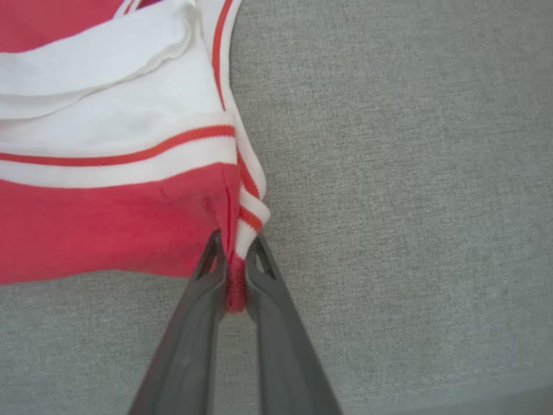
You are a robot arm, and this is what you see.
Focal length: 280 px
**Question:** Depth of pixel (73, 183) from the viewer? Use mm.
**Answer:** 110 mm

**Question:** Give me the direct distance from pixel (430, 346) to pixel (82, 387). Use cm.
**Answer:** 15.7 cm

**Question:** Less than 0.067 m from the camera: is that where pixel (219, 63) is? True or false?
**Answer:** false

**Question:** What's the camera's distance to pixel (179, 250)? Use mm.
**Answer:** 115 mm

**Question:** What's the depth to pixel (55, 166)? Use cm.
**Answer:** 11.1 cm

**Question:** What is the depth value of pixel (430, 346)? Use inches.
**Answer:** 4.9 in

